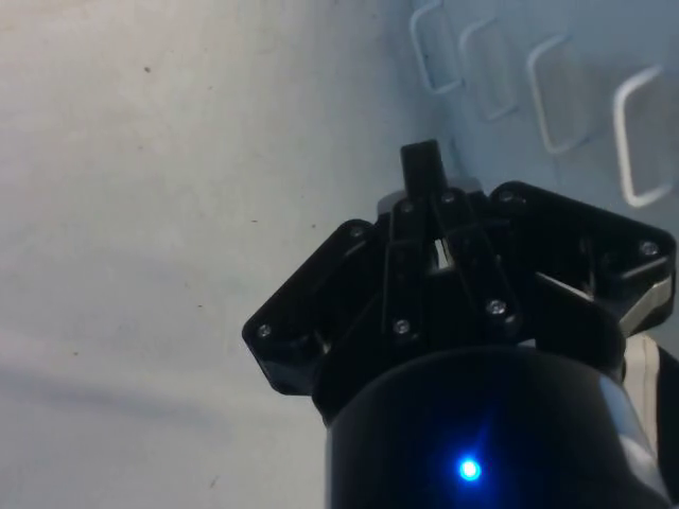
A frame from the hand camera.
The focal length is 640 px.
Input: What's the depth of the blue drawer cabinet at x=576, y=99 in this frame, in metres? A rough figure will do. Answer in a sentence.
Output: Measured from the camera, the blue drawer cabinet at x=576, y=99 is 0.37 meters away.
